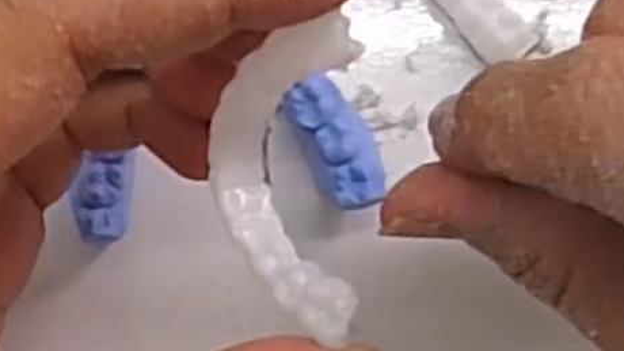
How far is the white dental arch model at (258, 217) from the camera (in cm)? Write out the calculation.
Edges: (329, 12), (327, 347)
Physical size ≈ 5.6 cm
Size in pixels = √((329 − 327)² + (347 − 12)²) = 335 px
Focal length ≈ 1000 px
Distance from the camera = focal length × physical size / size in pixels = 1000 × 5.6 / 335 = 16.7 cm
